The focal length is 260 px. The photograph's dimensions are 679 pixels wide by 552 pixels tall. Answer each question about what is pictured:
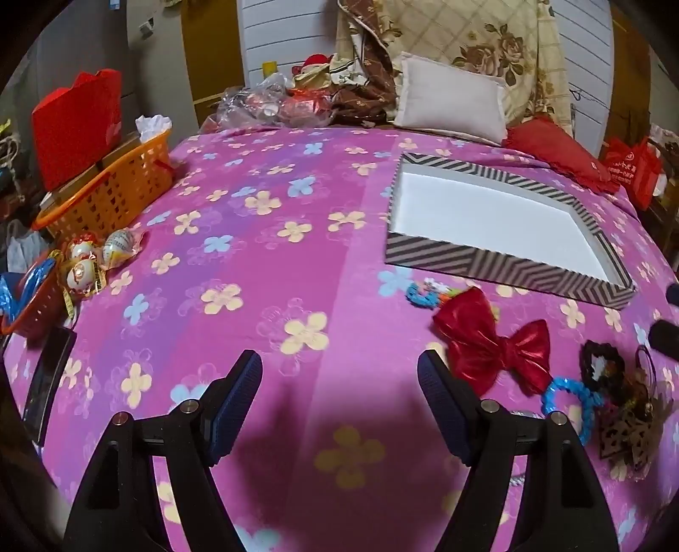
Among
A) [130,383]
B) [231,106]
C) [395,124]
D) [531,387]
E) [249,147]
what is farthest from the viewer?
[395,124]

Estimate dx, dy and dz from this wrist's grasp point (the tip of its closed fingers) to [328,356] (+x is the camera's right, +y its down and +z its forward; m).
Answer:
(-0.008, 0.016, 0.051)

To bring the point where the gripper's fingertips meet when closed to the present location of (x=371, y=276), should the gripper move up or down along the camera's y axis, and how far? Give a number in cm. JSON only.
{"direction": "up", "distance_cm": 4.2}

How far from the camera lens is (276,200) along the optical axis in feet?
1.064

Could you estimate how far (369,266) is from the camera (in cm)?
24.1

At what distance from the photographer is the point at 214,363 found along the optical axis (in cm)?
17.8

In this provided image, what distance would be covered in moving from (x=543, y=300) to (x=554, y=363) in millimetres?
71

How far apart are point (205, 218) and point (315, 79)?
82.6 centimetres

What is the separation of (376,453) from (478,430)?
0.299ft

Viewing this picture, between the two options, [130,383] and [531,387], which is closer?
[531,387]

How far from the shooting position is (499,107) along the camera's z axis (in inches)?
25.93

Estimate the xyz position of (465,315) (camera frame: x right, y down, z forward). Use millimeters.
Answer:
(90, 21, 170)

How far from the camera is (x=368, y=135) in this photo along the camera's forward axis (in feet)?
1.793

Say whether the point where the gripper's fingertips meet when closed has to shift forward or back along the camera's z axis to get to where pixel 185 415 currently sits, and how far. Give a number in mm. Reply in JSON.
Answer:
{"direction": "back", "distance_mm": 65}

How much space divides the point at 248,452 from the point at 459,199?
1.218 feet

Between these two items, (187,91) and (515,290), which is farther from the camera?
(187,91)

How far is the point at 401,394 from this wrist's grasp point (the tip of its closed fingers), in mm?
62

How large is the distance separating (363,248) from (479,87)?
3.059 feet

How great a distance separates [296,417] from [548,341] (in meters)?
0.200

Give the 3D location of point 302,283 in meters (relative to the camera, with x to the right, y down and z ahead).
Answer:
(-0.033, -0.001, 0.231)

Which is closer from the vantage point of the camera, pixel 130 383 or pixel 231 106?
pixel 130 383

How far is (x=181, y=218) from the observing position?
0.998 feet

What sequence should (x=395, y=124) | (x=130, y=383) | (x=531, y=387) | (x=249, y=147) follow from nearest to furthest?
(x=531, y=387) < (x=130, y=383) < (x=249, y=147) < (x=395, y=124)

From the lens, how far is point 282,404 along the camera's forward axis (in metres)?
0.158

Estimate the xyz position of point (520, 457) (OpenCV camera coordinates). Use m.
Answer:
(0.122, 0.116, 0.114)

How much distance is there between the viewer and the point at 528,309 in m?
0.197

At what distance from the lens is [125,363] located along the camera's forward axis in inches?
6.78
